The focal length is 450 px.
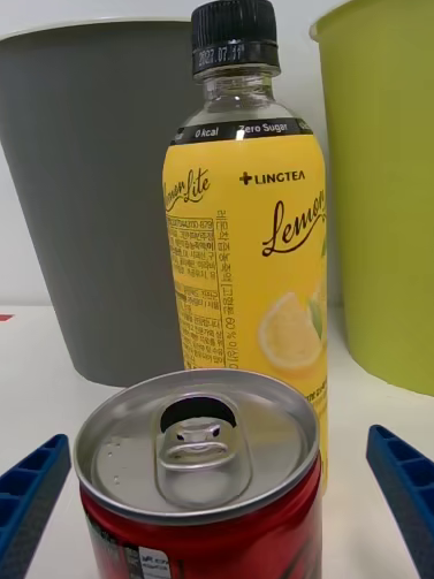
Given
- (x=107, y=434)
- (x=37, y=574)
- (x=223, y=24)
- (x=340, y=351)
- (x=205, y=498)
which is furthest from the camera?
(x=340, y=351)

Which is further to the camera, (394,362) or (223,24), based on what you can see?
(394,362)

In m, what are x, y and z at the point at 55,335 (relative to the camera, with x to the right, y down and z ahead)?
(-0.158, 0.046, 0.442)

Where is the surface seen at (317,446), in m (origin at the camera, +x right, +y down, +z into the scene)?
(0.020, 0.032, 0.089)

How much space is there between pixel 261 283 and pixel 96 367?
0.701ft

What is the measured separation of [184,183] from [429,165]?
150mm

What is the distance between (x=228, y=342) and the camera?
0.17 m

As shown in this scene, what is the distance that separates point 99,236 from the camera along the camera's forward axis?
284 mm

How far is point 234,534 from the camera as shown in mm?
75

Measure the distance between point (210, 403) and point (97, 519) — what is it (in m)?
0.04

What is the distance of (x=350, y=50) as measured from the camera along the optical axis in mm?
251

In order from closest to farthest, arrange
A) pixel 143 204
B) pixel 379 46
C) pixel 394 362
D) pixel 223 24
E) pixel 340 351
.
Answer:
pixel 223 24
pixel 379 46
pixel 143 204
pixel 394 362
pixel 340 351

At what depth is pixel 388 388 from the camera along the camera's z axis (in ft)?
0.98

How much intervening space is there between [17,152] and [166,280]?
12.0 centimetres

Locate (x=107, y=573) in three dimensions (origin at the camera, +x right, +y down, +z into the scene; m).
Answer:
(-0.021, 0.056, 0.085)

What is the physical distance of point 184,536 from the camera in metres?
0.07

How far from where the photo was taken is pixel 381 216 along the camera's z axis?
27.0 centimetres

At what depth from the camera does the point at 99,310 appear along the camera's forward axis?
30.8 cm

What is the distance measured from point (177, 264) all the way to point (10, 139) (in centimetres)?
17.4

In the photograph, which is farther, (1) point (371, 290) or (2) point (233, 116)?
(1) point (371, 290)

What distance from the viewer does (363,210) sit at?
0.28m

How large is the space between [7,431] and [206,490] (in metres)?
0.25
